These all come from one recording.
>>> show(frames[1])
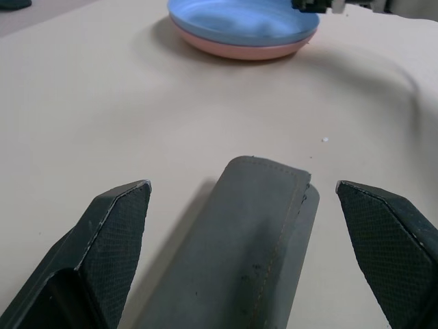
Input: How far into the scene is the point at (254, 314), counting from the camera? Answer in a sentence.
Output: The distance from the camera to the point at (254, 314) is 10.9 cm.
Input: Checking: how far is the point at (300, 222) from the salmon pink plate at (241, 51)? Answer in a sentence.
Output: In the real scene, the point at (300, 222) and the salmon pink plate at (241, 51) are separated by 22.5 cm, point to point.
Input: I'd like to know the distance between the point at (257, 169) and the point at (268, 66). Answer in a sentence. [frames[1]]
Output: The direct distance between the point at (257, 169) and the point at (268, 66) works out to 19.2 cm.
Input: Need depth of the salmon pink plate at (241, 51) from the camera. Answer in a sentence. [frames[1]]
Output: The estimated depth of the salmon pink plate at (241, 51) from the camera is 30.1 cm.
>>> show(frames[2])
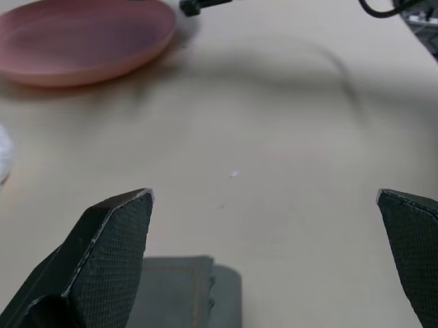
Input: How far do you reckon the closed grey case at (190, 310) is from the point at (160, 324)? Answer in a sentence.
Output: Between the closed grey case at (190, 310) and the point at (160, 324), the distance is 1.2 cm.
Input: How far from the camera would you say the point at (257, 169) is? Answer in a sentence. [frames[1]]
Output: The estimated depth of the point at (257, 169) from the camera is 16.2 cm.
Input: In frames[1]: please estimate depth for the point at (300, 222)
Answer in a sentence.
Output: The picture puts the point at (300, 222) at a depth of 14.1 cm.
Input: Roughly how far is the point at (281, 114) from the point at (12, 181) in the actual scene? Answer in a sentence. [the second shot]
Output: The segment joining the point at (281, 114) and the point at (12, 181) has a length of 19.6 cm.
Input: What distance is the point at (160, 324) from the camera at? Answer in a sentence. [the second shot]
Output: The distance from the camera to the point at (160, 324) comes out to 11.9 cm.
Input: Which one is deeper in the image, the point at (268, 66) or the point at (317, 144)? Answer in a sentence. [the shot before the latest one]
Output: Between the point at (317, 144) and the point at (268, 66), the greater distance from the camera belongs to the point at (268, 66).
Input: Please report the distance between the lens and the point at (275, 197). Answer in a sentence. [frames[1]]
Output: The point at (275, 197) has a depth from the camera of 14.8 cm.
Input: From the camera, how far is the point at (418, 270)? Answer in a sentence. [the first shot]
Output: Looking through the camera, the point at (418, 270) is about 6.1 cm away.
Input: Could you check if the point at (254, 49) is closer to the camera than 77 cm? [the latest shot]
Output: Yes
